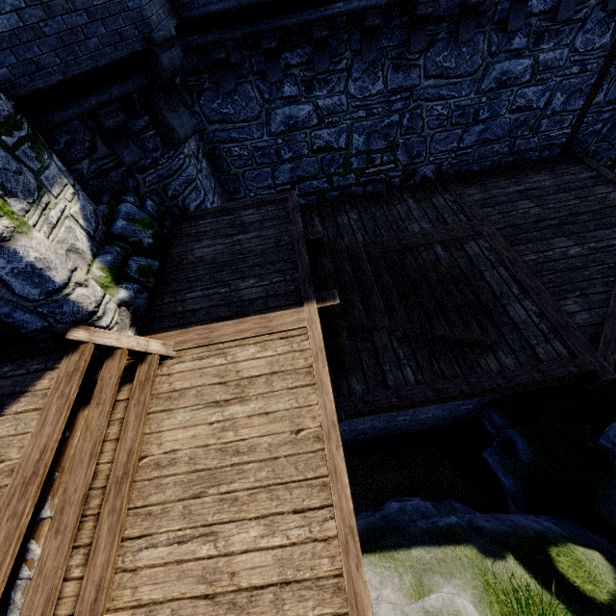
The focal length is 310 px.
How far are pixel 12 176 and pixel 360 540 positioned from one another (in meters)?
6.42

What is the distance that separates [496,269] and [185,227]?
6.39 m

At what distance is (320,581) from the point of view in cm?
238

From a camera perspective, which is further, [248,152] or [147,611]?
[248,152]

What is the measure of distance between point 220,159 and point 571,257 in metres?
8.32

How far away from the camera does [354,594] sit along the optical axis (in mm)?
2281

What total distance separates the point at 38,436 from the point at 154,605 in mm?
1777

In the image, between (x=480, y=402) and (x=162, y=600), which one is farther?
(x=480, y=402)

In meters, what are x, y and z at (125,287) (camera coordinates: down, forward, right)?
(-0.28, 4.11, -2.43)

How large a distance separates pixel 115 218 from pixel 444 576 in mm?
6740

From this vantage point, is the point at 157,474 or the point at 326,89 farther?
the point at 326,89

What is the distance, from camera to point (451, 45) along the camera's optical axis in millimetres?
6539

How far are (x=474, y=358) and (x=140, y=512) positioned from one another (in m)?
5.30

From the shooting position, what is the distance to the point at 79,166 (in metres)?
4.59

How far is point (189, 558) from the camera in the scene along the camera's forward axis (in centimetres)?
259

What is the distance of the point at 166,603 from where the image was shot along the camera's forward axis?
7.96 ft

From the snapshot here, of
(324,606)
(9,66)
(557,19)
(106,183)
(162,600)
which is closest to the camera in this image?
(324,606)

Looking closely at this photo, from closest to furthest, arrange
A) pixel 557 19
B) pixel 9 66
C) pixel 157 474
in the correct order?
1. pixel 157 474
2. pixel 9 66
3. pixel 557 19

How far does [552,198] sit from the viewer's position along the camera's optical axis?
7.71m

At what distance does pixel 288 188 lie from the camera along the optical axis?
8.57m

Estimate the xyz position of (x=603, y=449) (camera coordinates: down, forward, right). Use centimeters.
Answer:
(250, 543, 520)

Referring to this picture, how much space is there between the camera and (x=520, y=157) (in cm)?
870

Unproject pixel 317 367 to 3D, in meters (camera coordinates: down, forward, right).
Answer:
(0.67, 3.47, 0.10)
